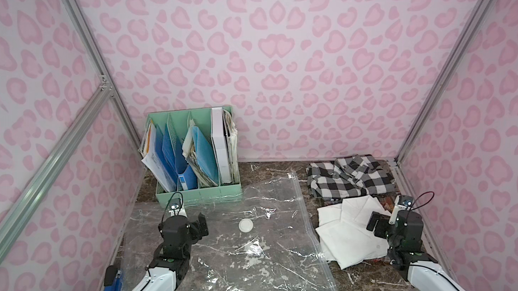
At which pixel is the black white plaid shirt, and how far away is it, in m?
(369, 172), 1.148 m
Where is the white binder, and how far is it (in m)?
(218, 131), 0.965 m
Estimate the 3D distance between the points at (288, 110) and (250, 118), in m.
0.16
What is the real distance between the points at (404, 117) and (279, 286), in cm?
84.4
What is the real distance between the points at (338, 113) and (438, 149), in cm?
40.3
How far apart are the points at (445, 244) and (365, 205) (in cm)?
33.8
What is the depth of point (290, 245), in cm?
96.7
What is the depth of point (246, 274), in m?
0.90
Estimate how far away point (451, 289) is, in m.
0.51
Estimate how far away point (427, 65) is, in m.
0.93
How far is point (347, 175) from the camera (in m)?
1.12
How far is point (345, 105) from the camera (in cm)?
106.8
